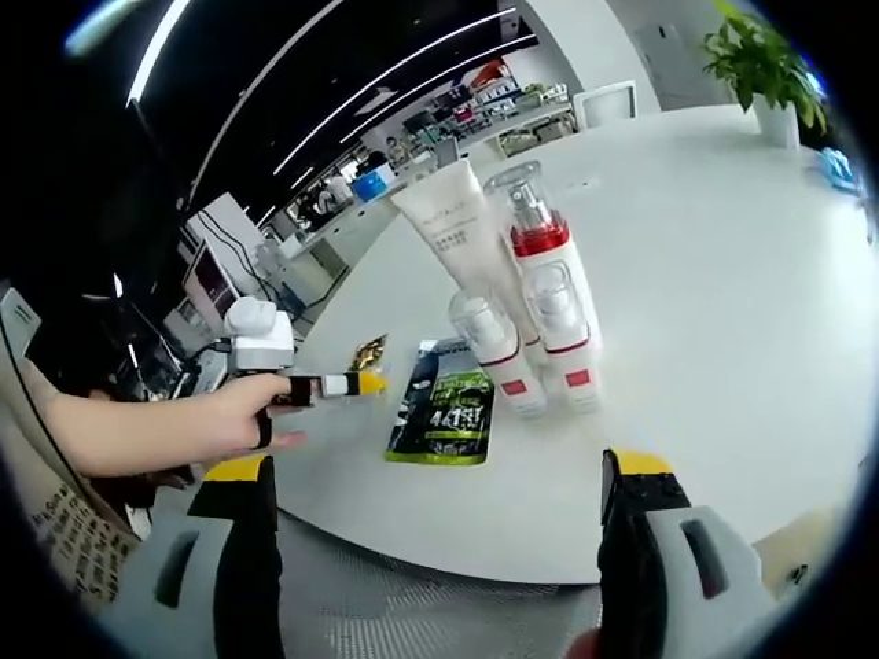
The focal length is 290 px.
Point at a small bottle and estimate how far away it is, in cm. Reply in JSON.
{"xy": [477, 316], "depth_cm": 16.0}
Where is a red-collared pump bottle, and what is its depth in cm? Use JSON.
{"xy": [536, 227], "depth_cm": 16.0}
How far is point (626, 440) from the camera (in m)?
0.159
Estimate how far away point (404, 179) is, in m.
2.556
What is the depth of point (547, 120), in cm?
277.0
